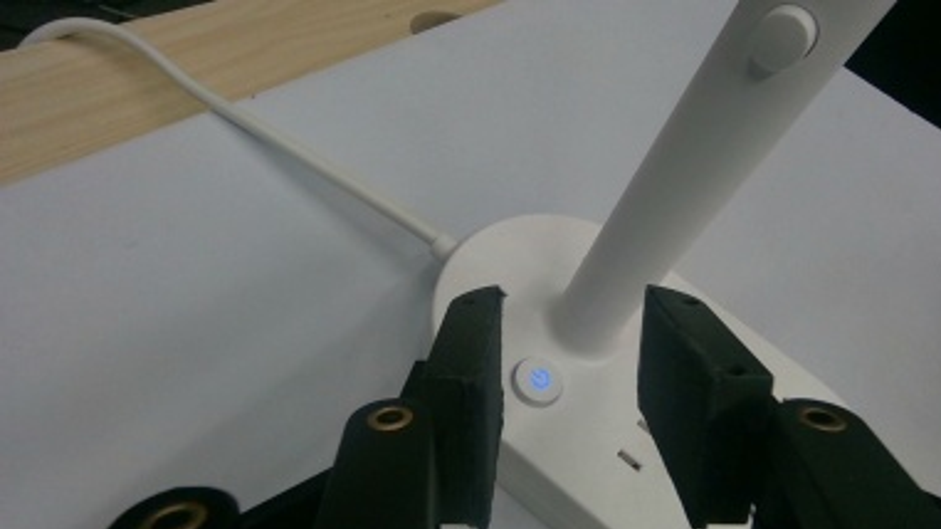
Which half of the picture would contain the round button near (786,30), left or right, after a flip that keeps the top and bottom edges where they are?
Answer: left
A cursor meant for the round button near (786,30) was placed on the blue-lit power button near (537,374) by mistake. Which direction, as seen in this photo, corrects it: left or right?
Answer: right
A time-of-flight sensor at the camera times light round trips. Which gives the shorter round trip: the blue-lit power button near (537,374) or the round button near (786,30)?
Answer: the round button
